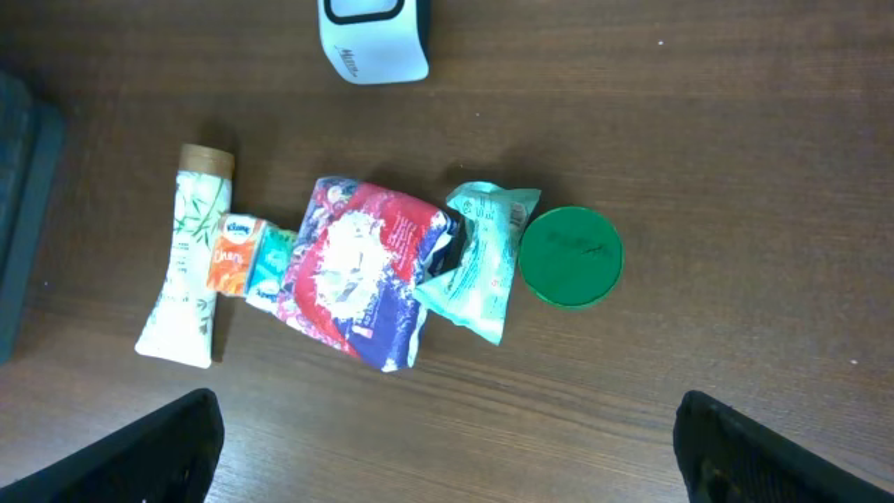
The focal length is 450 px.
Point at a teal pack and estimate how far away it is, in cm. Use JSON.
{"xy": [467, 294], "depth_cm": 34.8}
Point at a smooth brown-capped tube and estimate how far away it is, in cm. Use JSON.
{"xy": [210, 161], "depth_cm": 43.0}
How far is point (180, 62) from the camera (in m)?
0.519
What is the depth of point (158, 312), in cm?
43.0
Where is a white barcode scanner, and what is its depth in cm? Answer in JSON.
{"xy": [373, 30], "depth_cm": 38.0}
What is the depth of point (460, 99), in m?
0.421
